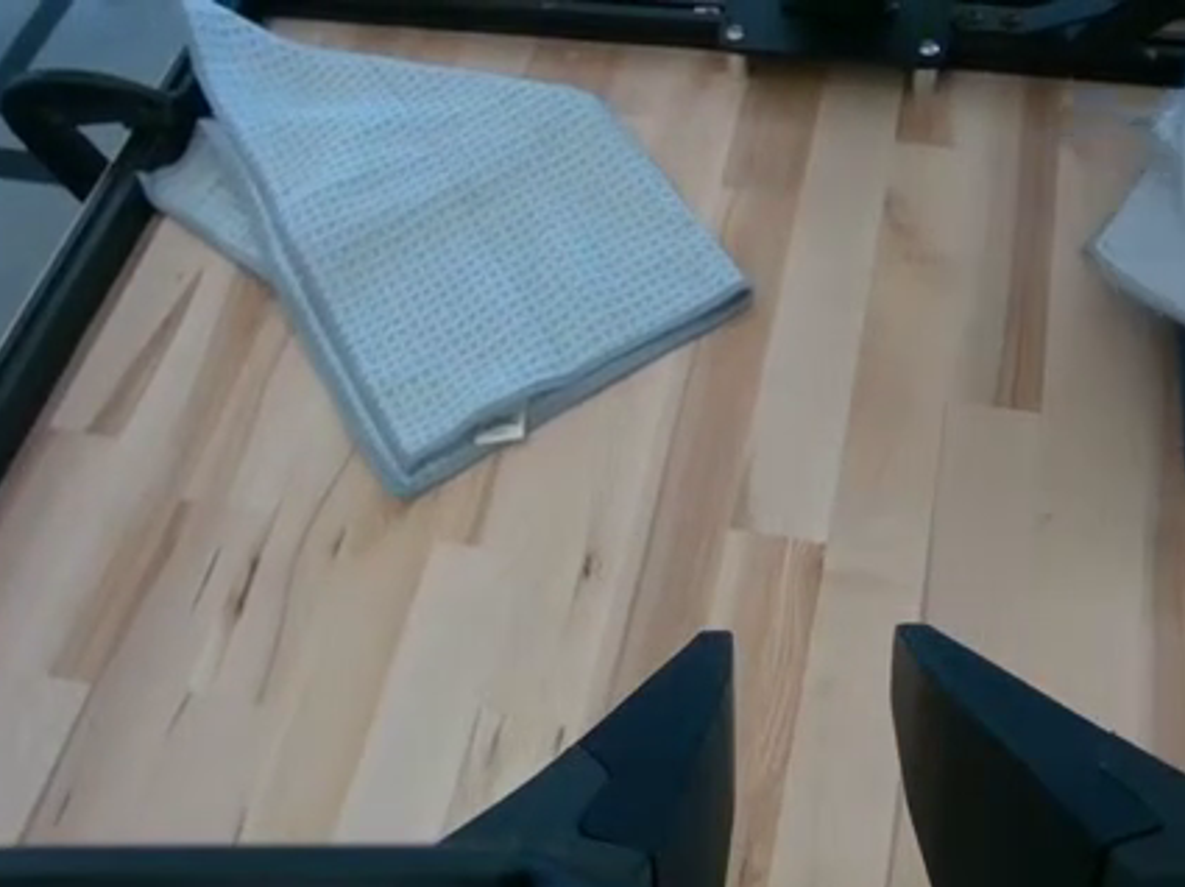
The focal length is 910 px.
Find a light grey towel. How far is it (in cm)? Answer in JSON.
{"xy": [489, 260], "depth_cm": 47.0}
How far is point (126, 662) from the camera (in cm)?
39.8
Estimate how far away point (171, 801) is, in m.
0.37
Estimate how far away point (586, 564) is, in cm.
40.3
